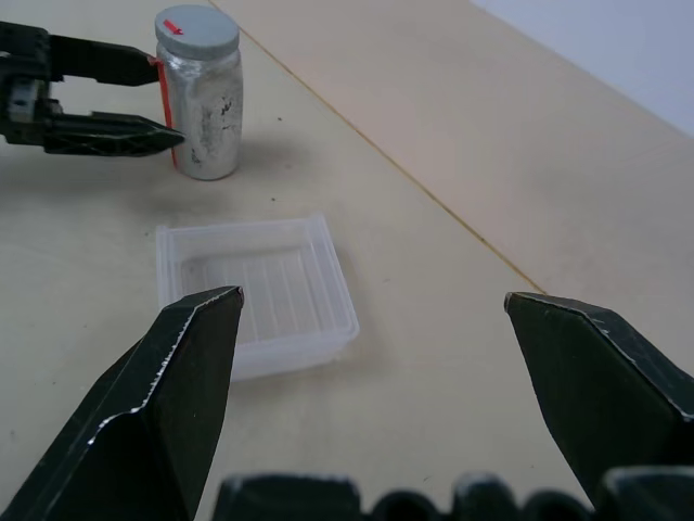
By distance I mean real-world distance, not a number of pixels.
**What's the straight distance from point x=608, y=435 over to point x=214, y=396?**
Looks like 7cm.

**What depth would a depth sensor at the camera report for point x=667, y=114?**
Around 56cm.

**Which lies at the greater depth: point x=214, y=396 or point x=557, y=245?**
Farther: point x=557, y=245

